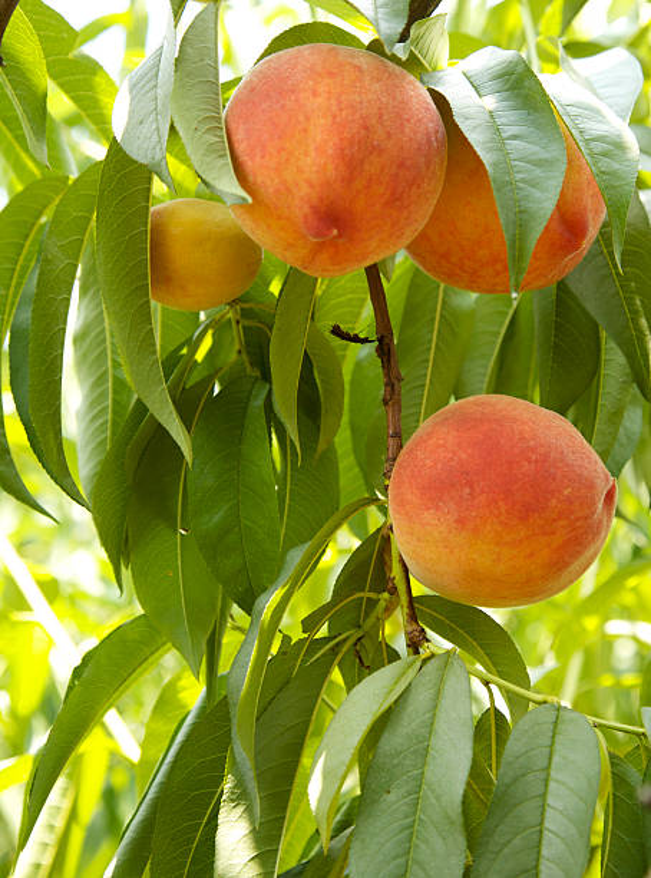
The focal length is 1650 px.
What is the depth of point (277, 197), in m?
0.51
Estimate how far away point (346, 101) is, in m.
0.51
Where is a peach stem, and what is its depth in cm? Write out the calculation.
Location: (392, 451)
Edges: (374, 264), (415, 654)
Apparent size = sqrt((415 - 374)^2 + (654 - 264)^2) = 392 px
Real size ≈ 14.0 cm
Distance = focal length * real size / apparent size = 1650 * 14.0 / 392 = 58.9 cm
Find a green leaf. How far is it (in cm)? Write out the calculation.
Location: (55, 319)
Edges: (55, 479), (89, 167)
Apparent size = sqrt((89 - 55)^2 + (479 - 167)^2) = 314 px
Real size ≈ 11.9 cm
Distance = focal length * real size / apparent size = 1650 * 11.9 / 314 = 62.5 cm
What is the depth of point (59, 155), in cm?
75.4
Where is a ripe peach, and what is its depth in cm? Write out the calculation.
Location: (334, 155)
Edges: (300, 46), (366, 264)
Apparent size = sqrt((366 - 300)^2 + (264 - 46)^2) = 228 px
Real size ≈ 7.1 cm
Distance = focal length * real size / apparent size = 1650 * 7.1 / 228 = 51.4 cm
